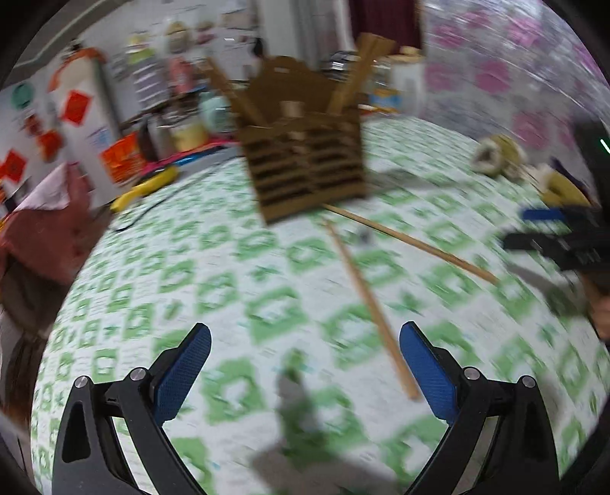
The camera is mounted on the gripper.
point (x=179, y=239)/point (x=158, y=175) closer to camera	point (x=179, y=239)
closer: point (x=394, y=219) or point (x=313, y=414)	point (x=313, y=414)
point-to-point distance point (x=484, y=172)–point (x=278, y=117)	35 centimeters
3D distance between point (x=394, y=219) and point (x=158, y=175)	62 centimeters
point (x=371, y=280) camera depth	19 centimeters
